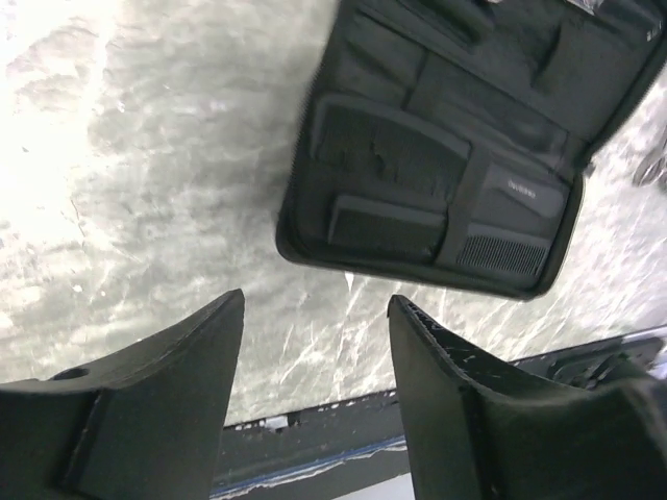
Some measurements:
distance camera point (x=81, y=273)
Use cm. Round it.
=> 19cm
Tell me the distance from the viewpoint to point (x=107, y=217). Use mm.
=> 185mm
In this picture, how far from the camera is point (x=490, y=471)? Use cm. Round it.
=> 6cm
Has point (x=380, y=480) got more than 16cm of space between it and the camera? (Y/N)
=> Y
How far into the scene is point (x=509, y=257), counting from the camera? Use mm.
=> 282mm
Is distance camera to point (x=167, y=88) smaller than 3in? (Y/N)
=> N
